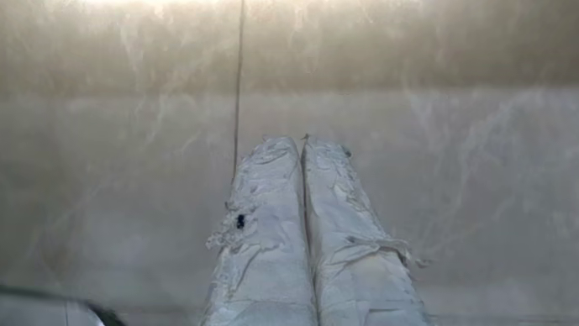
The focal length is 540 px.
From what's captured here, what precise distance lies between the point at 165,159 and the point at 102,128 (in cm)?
11.7

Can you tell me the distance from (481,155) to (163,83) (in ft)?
1.62

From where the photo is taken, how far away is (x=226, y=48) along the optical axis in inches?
34.47

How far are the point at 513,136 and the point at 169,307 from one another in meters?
0.55

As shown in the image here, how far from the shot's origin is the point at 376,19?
0.89 m

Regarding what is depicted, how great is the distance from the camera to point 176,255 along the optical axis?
758 millimetres

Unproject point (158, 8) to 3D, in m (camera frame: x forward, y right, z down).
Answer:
(0.907, -0.223, -0.260)

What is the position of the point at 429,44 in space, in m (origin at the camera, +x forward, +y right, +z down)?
(0.868, 0.217, -0.185)

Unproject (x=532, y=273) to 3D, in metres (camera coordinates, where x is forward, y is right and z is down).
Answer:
(0.735, 0.322, 0.148)

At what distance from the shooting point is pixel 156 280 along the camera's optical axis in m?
0.75

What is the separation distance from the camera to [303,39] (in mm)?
877

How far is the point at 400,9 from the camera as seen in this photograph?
89.4 centimetres

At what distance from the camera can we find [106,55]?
878 millimetres

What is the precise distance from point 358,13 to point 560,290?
507 millimetres

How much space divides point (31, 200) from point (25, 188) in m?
0.02

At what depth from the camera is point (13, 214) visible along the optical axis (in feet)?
2.57

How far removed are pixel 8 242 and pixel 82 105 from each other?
240 mm

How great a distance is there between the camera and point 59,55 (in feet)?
2.89
